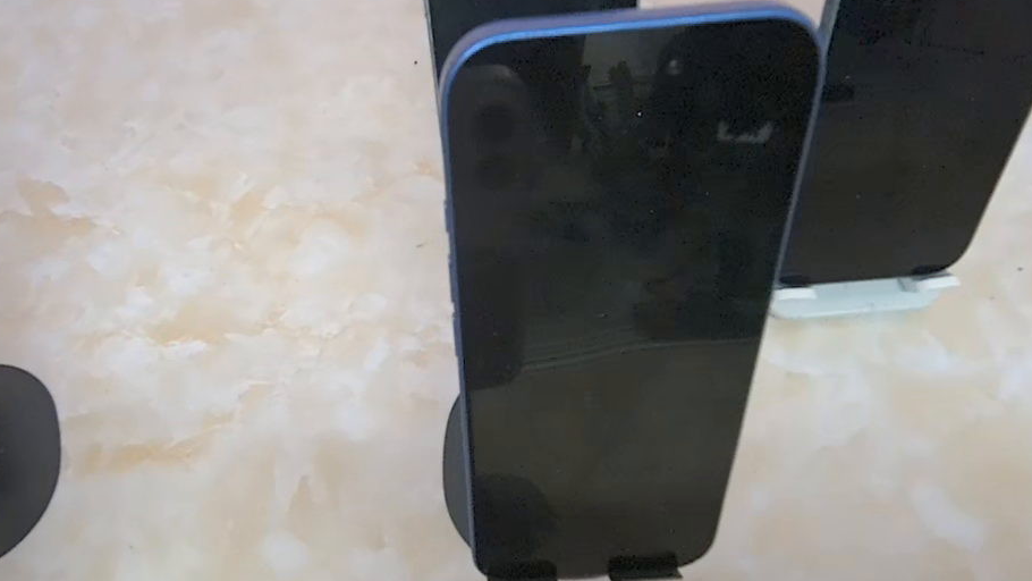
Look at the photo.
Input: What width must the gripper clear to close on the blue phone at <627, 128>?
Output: Roughly 2.8 in.
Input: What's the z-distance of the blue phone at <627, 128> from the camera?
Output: I'd say 5.7 in.
